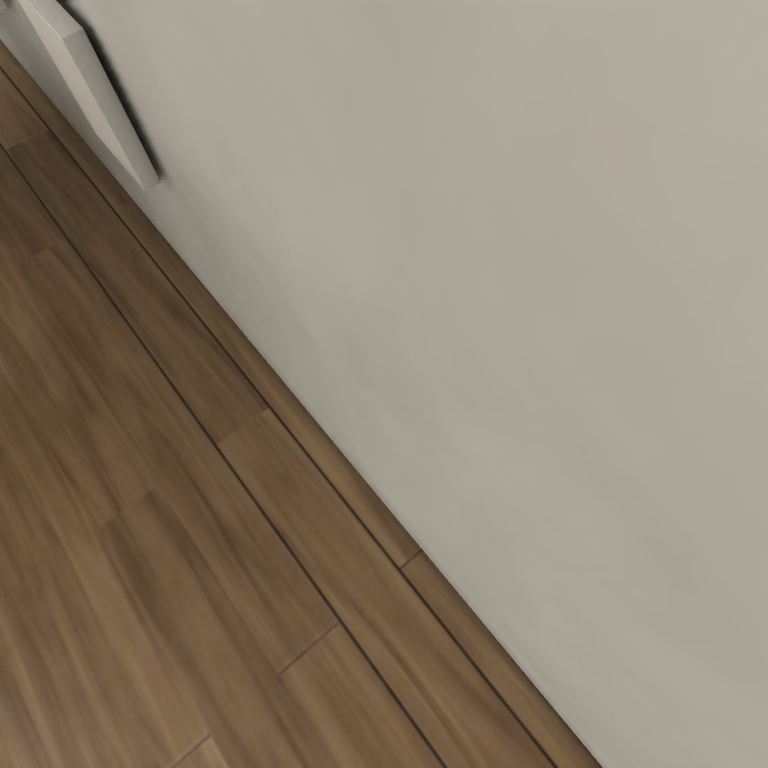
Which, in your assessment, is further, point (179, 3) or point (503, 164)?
point (179, 3)

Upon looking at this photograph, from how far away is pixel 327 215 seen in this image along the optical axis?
0.403m

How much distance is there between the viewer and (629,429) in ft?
0.844

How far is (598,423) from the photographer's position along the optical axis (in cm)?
27.6

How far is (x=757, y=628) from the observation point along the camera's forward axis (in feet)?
0.889

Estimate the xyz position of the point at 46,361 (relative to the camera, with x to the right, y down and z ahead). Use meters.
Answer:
(-0.789, -0.053, 1.234)

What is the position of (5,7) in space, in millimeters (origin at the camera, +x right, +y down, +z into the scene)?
(-777, -773, 1083)

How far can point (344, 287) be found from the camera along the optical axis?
18.55 inches

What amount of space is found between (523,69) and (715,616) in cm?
29.9

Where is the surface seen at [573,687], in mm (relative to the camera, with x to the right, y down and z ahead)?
(247, 396, 689)

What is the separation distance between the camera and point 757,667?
0.963 feet

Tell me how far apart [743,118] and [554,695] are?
90.6 centimetres

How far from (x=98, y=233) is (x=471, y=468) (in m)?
1.336

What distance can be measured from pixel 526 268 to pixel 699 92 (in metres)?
0.109

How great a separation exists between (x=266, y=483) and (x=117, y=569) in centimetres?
32.1

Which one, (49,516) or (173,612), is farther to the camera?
(49,516)

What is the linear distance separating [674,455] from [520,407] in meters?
0.107

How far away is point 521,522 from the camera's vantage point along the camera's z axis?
466 mm

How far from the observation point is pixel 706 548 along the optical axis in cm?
26.5

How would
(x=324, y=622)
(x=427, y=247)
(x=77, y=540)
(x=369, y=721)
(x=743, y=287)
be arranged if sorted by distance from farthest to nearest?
1. (x=77, y=540)
2. (x=324, y=622)
3. (x=369, y=721)
4. (x=427, y=247)
5. (x=743, y=287)

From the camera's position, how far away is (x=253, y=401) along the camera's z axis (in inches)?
46.33

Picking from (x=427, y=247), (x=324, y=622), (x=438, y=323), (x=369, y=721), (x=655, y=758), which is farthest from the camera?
(x=324, y=622)

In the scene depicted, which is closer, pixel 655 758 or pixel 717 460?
pixel 717 460
